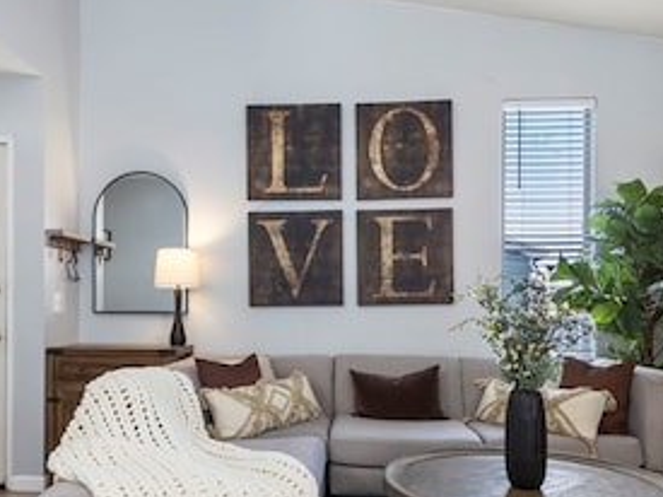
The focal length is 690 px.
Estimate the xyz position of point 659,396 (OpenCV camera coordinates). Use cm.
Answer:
(152, 69, 316)

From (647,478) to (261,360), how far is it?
7.08ft

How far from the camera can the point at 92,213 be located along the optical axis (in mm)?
4421

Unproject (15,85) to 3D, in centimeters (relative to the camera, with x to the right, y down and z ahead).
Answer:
(-182, -92, 405)

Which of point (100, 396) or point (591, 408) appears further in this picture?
point (591, 408)

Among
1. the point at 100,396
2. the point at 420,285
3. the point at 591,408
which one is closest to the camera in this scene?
the point at 100,396

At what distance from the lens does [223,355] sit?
4.17 metres

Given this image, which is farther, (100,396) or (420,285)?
(420,285)

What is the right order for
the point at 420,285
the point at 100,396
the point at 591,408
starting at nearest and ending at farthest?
1. the point at 100,396
2. the point at 591,408
3. the point at 420,285

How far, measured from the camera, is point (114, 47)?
4.51m

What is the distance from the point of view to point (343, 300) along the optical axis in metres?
4.29

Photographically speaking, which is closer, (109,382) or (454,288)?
(109,382)

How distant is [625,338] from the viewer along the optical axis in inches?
143

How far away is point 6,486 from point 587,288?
3.47 metres

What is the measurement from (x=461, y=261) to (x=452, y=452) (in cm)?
169

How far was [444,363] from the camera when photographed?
3934 millimetres

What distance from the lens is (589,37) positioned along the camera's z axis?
4.39 metres

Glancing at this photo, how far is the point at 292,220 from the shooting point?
4330mm

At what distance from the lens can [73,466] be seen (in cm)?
227

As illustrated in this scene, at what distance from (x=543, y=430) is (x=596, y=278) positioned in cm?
166

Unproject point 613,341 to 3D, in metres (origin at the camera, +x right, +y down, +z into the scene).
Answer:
(1.68, 0.56, 4.09)

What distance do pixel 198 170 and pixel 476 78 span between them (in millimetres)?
1827

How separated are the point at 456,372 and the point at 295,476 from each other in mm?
1840
